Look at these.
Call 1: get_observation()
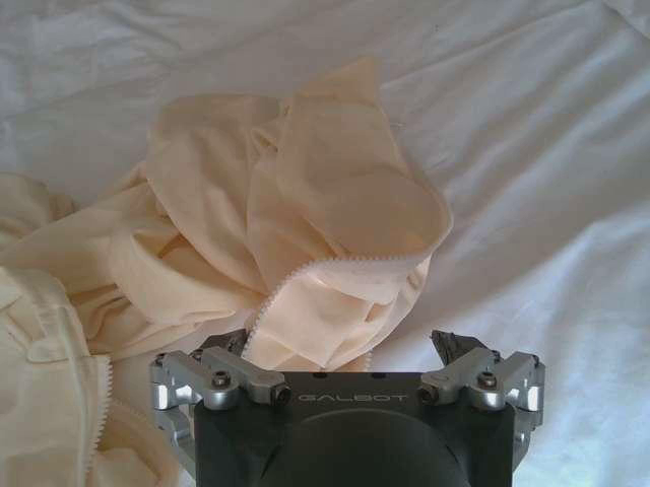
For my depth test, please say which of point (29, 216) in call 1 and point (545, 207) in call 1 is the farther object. The more distant is point (29, 216) in call 1.
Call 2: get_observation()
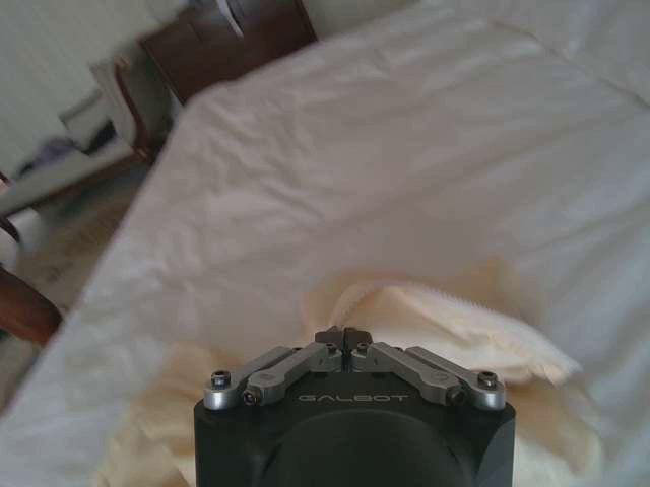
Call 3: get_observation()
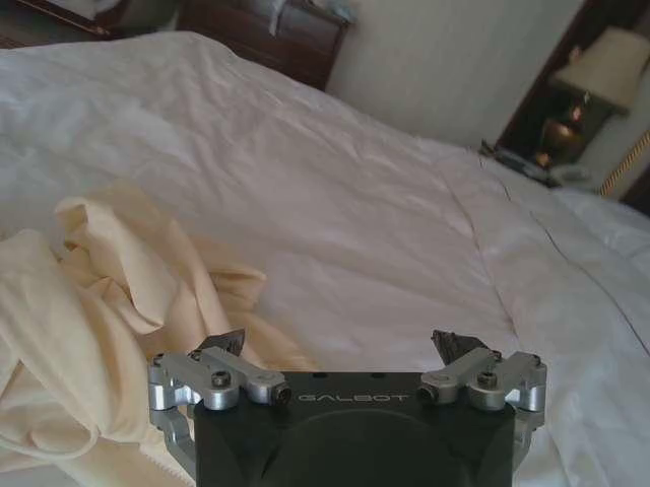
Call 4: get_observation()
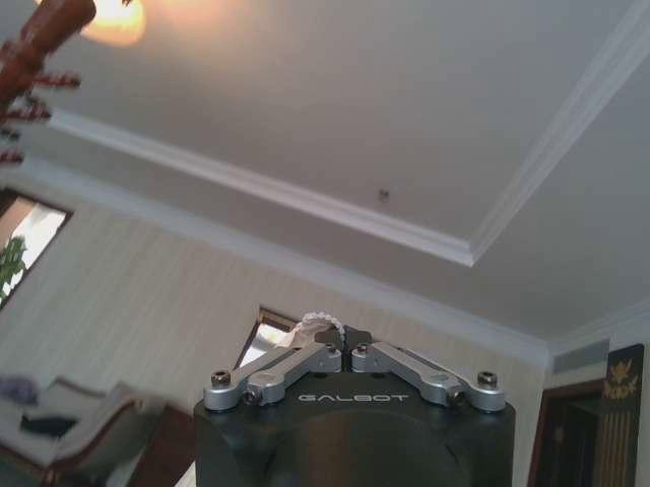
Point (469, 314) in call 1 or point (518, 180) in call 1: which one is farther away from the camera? Point (518, 180) in call 1 is further away.
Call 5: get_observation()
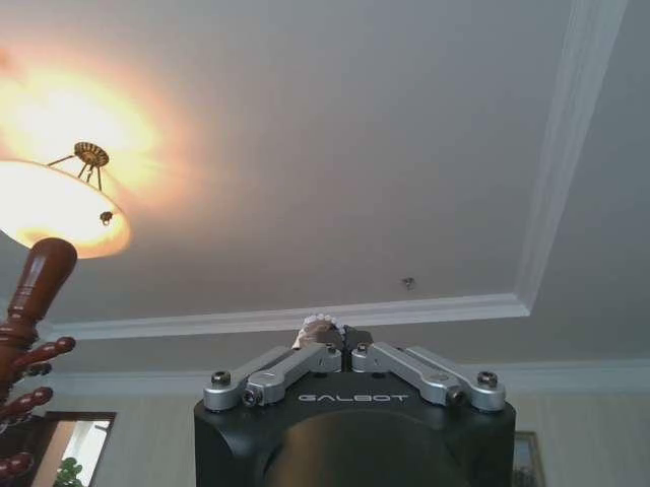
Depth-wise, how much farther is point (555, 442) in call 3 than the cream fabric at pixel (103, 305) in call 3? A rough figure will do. 0.15 meters more distance.
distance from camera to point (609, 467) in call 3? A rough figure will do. The camera is 0.40 meters from point (609, 467) in call 3.
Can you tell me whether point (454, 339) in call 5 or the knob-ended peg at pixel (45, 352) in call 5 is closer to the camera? The knob-ended peg at pixel (45, 352) in call 5 is the nearer one.
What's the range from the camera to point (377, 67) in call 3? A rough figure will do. Somewhere near 3.31 meters.
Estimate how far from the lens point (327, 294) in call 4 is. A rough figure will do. That's 3.58 meters.
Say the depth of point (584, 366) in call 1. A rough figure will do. Roughly 0.25 meters from the viewpoint.
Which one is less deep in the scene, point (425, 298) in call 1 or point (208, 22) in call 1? Point (425, 298) in call 1, it seems.
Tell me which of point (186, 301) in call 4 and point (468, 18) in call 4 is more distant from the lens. Point (186, 301) in call 4, by depth.
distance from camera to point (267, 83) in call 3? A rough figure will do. Somewhere near 1.37 meters.
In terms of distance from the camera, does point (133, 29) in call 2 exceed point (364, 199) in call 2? Yes.
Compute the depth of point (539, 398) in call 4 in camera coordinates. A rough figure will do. Approximately 3.18 meters.
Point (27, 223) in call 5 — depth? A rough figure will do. The depth is 1.54 meters.
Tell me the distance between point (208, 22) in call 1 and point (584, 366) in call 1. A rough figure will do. Estimated: 0.61 meters.
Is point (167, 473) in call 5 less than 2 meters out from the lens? No.
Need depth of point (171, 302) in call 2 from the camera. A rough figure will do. Around 0.65 meters.
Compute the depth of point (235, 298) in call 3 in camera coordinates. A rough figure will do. Close to 0.42 meters.
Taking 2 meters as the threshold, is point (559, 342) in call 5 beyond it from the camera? Yes.
